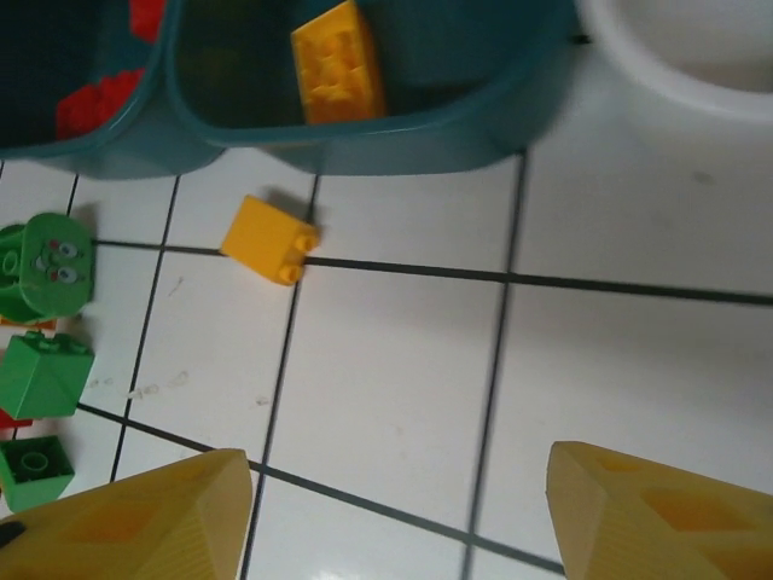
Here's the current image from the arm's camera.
To drag the green bricks away from the centre of the photo, which way should it be pulled, right or left? -> left
If the green bricks and the yellow-orange brick located at (272, 239) traded places in a tray, with the yellow-orange brick located at (272, 239) moving to where the green bricks is, which way in the image would the yellow-orange brick located at (272, 239) move, right or left? -> left
